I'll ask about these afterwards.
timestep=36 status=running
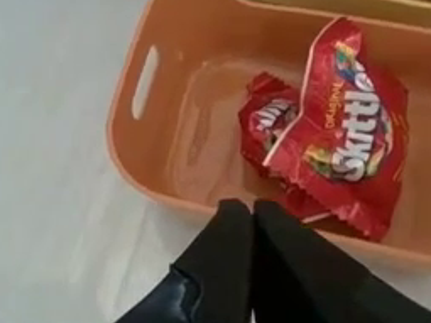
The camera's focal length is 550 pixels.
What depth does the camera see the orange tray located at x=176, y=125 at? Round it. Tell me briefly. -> 25 cm.
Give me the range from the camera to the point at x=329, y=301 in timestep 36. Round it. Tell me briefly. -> Roughly 7 cm.
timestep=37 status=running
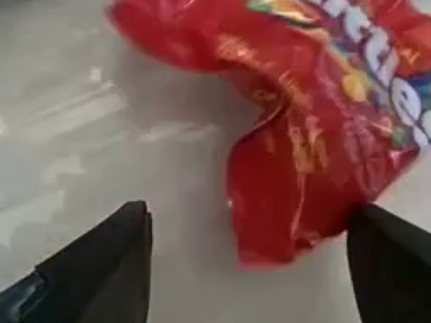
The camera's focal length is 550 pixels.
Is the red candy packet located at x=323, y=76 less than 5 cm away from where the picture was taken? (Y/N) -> N
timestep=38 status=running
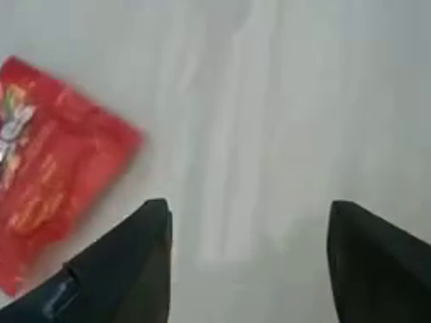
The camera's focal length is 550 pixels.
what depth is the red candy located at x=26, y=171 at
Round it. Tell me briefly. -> Depth: 22 cm.
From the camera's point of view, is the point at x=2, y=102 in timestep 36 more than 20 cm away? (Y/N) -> Y
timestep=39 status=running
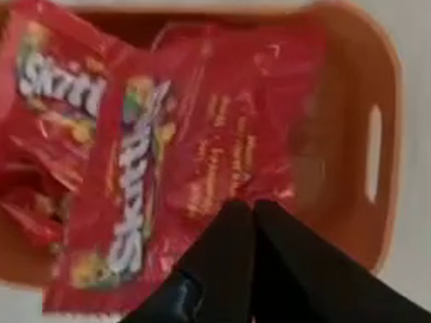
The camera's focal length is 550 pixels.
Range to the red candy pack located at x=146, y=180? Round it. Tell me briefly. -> Looks like 17 cm.
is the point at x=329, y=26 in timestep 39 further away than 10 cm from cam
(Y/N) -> Y
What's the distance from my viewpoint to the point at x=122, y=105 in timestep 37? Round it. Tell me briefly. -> Around 12 cm.
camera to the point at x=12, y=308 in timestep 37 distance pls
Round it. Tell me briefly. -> The depth is 6 cm.
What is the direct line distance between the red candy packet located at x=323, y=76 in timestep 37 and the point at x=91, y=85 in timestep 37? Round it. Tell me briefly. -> About 5 cm, straight-line.
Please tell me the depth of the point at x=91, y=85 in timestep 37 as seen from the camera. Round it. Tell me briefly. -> 12 cm, roughly.
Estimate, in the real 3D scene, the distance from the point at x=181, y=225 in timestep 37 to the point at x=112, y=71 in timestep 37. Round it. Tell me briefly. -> That's roughly 4 cm.
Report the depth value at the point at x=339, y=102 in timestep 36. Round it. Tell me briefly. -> Estimated at 21 cm.
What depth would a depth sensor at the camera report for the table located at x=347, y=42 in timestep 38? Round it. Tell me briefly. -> About 21 cm.
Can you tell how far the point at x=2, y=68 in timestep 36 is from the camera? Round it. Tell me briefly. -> Looks like 28 cm.
